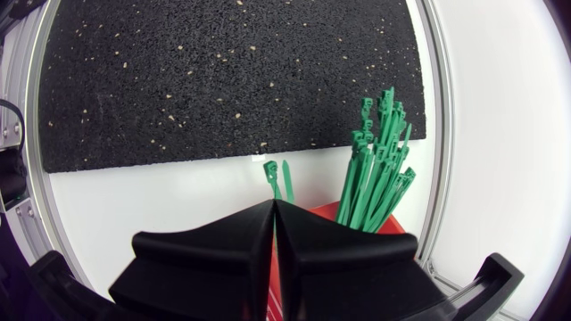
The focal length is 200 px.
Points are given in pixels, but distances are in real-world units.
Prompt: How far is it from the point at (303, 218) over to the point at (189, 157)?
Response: Roughly 14 centimeters in a straight line.

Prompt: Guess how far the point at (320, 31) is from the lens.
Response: 21 centimeters, roughly.

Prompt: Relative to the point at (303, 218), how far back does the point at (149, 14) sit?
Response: 7 centimeters.

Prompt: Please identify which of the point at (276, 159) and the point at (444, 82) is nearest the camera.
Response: The point at (276, 159) is closer to the camera.

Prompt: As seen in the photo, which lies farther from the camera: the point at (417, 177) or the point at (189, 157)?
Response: The point at (417, 177) lies farther out.

